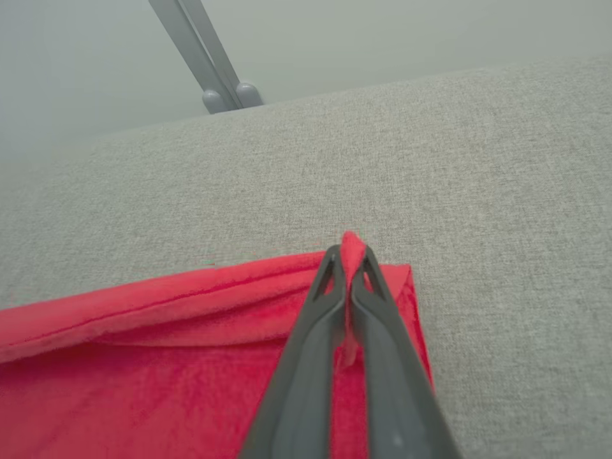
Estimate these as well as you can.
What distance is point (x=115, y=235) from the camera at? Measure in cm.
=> roughly 23.0 cm
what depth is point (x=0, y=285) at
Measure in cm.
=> roughly 23.3 cm
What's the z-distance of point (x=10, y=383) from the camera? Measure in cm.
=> roughly 17.8 cm
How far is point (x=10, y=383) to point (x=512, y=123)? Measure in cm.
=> roughly 34.1 cm
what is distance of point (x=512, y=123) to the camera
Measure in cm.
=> roughly 19.9 cm
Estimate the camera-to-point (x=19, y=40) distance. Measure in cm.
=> roughly 56.6 cm
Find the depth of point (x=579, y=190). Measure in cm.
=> roughly 15.9 cm
